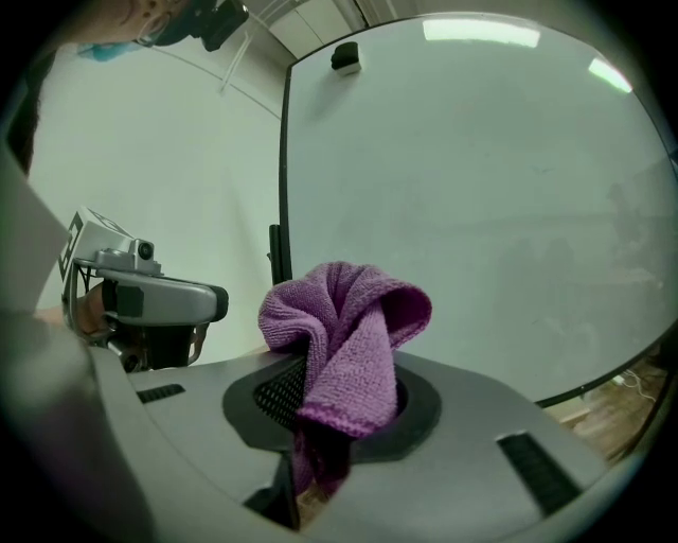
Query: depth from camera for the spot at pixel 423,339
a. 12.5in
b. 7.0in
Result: b.
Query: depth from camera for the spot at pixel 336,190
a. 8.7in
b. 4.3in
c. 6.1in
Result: a.
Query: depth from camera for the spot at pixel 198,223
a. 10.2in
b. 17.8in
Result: b.
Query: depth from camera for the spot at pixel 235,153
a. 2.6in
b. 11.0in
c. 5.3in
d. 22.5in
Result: d.
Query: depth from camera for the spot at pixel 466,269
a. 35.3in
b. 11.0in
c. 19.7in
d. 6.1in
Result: d.
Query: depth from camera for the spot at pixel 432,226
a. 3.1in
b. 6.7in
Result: b.
